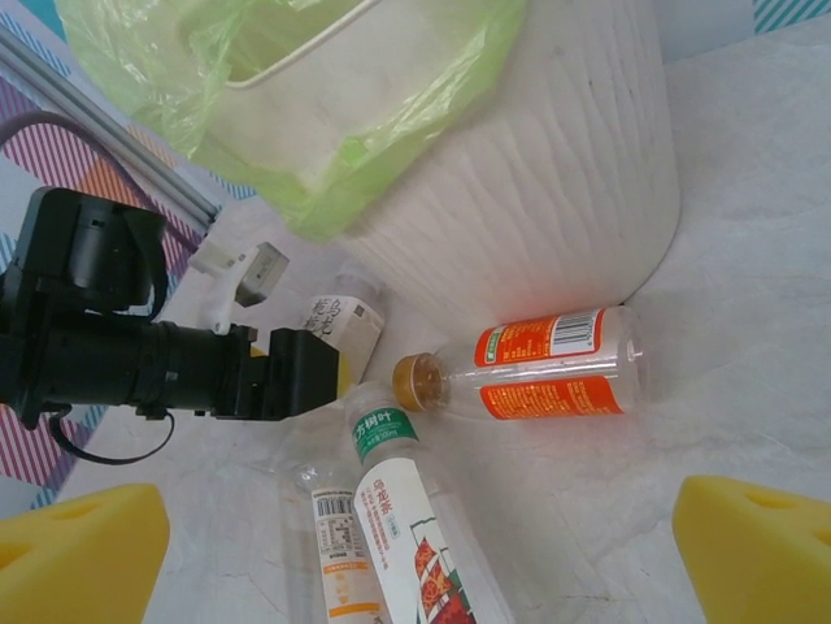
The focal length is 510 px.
**In the photo, compared with the bin at (545, 195), is the orange-labelled bottle at (558, 365) down or up?**
Down

**If the goal is to move the gripper toward the bin at (545, 195), is the correct sideways direction left or right?**
Right

**On which side of the orange-labelled bottle at (558, 365) does the gripper appear in the picture, right or left?**
Left

